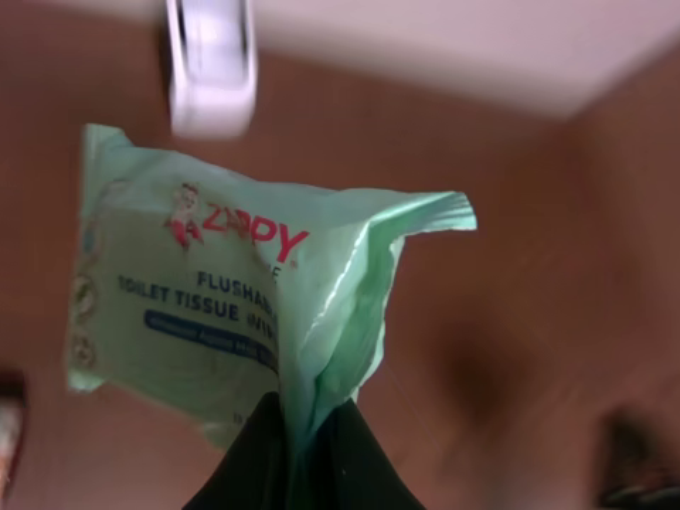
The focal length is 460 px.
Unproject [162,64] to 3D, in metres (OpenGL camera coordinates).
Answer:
(-0.204, 0.218, -0.508)

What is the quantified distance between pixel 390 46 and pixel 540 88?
0.34 m

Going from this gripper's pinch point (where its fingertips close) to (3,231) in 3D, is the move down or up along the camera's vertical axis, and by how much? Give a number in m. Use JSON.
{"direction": "up", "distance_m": 0.054}

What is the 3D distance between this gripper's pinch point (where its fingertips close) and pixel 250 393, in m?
0.02

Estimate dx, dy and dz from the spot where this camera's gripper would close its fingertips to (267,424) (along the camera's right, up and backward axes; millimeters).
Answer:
(-3, 5, 16)

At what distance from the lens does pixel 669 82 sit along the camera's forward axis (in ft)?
2.72

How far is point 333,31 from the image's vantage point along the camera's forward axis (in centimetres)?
60.3

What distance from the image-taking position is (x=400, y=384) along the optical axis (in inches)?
21.05

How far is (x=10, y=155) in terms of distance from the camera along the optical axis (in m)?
0.39

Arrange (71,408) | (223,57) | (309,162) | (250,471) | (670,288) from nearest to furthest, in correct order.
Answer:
(250,471) < (71,408) < (223,57) < (309,162) < (670,288)

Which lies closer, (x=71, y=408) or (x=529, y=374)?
(x=71, y=408)

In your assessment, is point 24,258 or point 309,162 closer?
point 24,258

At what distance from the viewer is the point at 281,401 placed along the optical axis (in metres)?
0.08

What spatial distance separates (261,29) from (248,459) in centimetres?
60.1

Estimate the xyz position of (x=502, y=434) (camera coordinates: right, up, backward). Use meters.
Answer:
(0.201, -0.223, -0.591)

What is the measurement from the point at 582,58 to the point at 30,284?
859 millimetres

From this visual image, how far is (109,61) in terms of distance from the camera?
47.4 centimetres

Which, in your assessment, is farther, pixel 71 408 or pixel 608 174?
pixel 608 174

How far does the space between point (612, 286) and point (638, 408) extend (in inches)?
8.06

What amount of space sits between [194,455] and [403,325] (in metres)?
0.28

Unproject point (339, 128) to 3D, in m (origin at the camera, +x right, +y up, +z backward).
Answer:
(-0.002, 0.171, -0.623)

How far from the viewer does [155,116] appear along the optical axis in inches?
18.97

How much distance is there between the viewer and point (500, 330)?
657 mm

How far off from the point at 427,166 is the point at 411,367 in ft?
0.99

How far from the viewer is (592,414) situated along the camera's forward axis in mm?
695

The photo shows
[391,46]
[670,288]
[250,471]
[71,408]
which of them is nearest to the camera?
[250,471]

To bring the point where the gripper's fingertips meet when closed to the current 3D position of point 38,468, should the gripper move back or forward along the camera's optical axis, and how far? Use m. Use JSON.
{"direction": "forward", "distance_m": 0.235}
